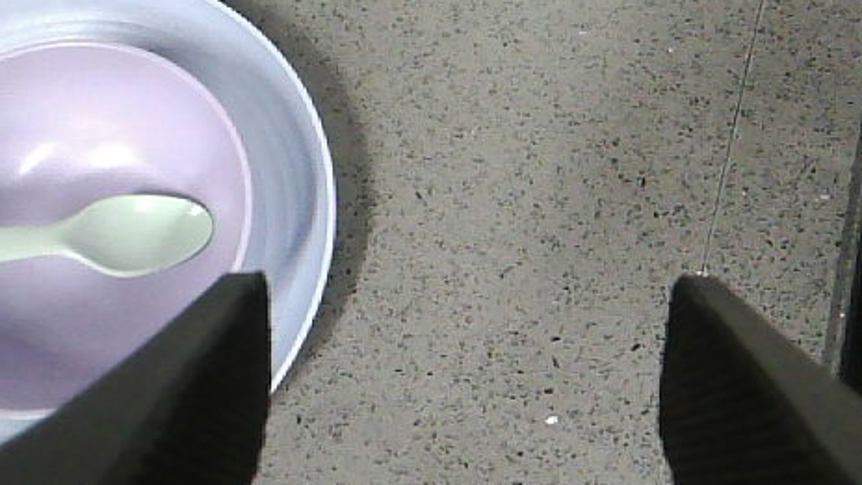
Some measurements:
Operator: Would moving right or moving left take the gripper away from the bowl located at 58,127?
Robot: right
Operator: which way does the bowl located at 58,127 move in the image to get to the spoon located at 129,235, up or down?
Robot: down
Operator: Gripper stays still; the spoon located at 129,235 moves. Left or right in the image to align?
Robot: right
